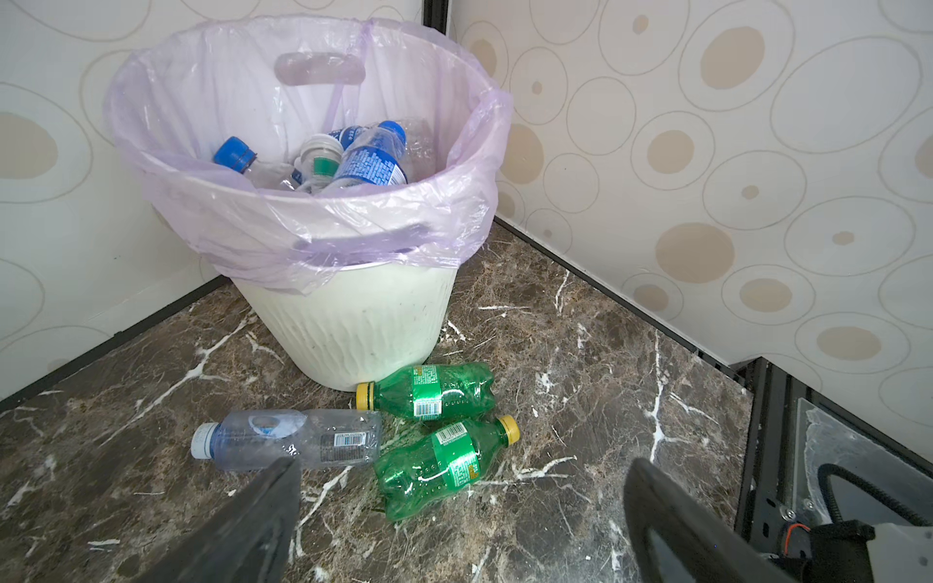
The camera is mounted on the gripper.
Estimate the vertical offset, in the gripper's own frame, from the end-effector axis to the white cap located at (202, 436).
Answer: 0.18 metres down
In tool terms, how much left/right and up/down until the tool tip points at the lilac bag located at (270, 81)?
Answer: 0.19 metres to the left; 0.12 metres up
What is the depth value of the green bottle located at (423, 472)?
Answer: 0.32 metres
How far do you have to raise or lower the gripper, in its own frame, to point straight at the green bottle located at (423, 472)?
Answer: 0.21 metres down
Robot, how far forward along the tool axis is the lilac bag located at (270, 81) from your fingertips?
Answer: 0.32 metres
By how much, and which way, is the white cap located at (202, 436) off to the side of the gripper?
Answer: 0.26 metres to the left
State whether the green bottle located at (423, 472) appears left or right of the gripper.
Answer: left
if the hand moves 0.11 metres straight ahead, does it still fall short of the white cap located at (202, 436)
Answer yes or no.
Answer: yes
